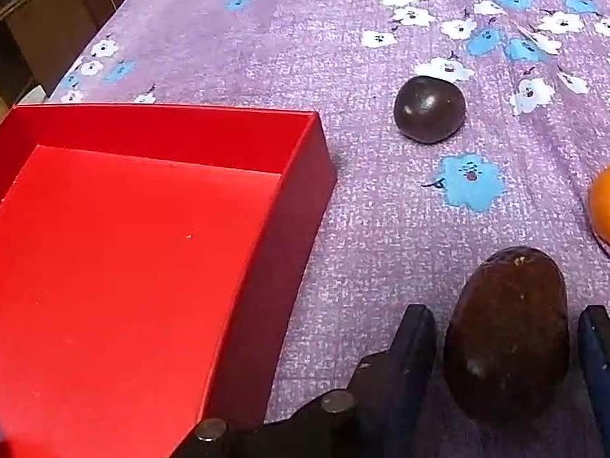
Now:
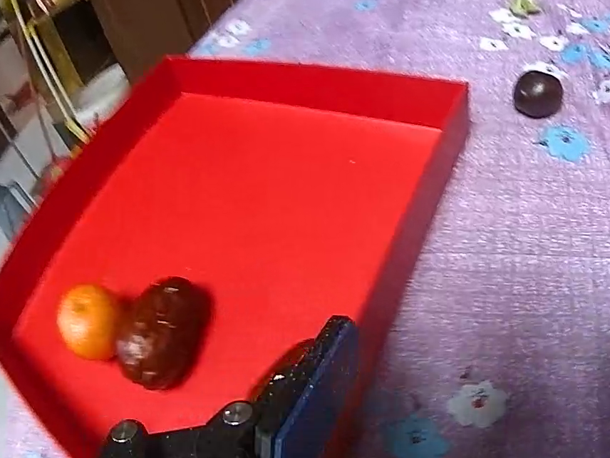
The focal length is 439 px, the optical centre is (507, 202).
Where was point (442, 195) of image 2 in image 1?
[299, 282]
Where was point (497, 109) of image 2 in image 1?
[375, 136]
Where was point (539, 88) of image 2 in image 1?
[429, 101]
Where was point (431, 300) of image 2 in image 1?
hidden
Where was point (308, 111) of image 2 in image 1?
[147, 162]
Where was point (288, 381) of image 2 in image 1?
on the gripper
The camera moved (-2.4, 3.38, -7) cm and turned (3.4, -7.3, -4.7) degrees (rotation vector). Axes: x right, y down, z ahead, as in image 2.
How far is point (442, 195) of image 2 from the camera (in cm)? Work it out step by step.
Same point in image 1: (299, 282)
Lens distortion: too large to triangulate
Depth ≈ 20.9 cm
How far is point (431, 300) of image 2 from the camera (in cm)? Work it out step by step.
Same point in image 1: hidden, so can't triangulate
Depth ≈ 17.4 cm
